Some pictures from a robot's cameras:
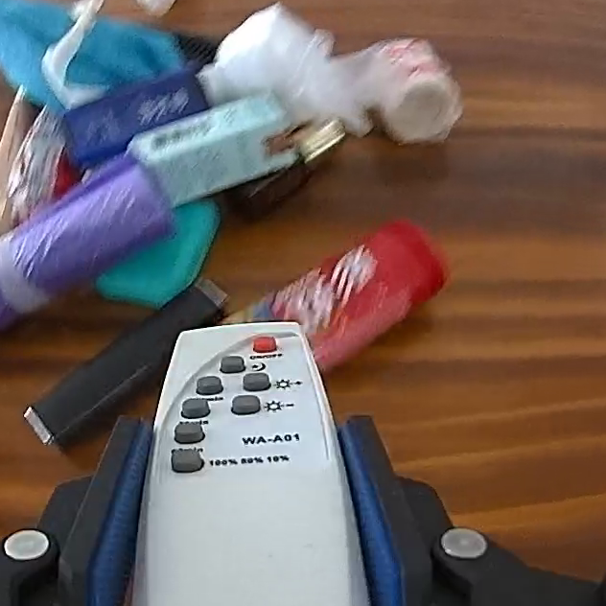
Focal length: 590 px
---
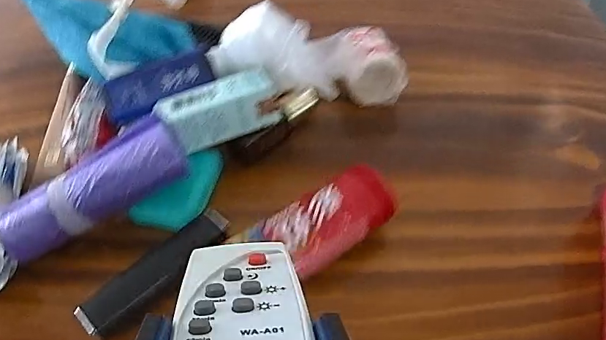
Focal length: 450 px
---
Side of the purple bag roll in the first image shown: left.
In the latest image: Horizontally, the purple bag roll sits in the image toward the left.
